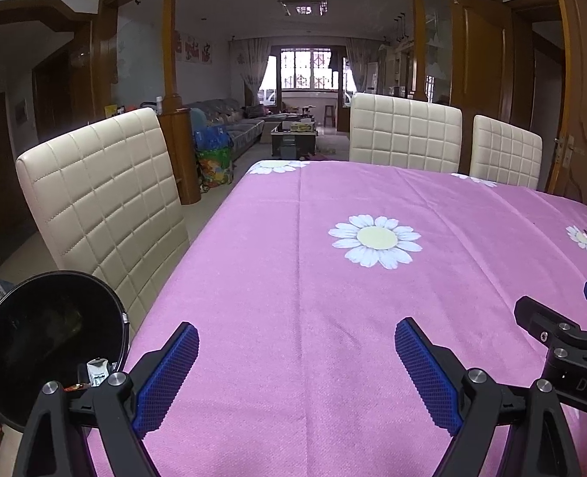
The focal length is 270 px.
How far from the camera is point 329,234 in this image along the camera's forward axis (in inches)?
14.76

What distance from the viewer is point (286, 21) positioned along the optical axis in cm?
374.1

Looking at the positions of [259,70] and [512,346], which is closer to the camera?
[512,346]

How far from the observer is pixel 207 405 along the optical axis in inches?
6.53

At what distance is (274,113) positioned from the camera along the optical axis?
5.42 meters

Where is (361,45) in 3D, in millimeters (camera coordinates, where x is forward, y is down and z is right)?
(4402, -4020, 1381)

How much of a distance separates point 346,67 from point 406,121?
17.078 ft

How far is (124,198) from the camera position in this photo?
18.69 inches

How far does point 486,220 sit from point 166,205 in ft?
2.35

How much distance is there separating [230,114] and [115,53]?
2.91 m

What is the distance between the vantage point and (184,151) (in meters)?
2.14

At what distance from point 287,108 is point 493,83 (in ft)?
15.21

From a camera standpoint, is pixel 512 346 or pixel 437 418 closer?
pixel 437 418

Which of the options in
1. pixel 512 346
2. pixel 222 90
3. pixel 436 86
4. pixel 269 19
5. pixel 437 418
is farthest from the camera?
pixel 222 90

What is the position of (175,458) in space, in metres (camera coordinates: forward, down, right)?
(0.125, 0.149, -0.082)

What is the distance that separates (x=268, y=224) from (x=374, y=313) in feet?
0.70

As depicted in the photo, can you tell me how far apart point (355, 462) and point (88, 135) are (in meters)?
0.60

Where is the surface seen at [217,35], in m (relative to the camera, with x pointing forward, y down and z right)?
(3.907, -3.889, -1.462)

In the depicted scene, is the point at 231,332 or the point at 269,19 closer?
the point at 231,332

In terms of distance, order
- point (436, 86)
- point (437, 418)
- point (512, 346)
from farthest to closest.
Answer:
point (436, 86), point (512, 346), point (437, 418)

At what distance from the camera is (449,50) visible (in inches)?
57.98

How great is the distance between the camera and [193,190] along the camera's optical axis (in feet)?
7.68

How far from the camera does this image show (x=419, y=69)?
163.2 centimetres
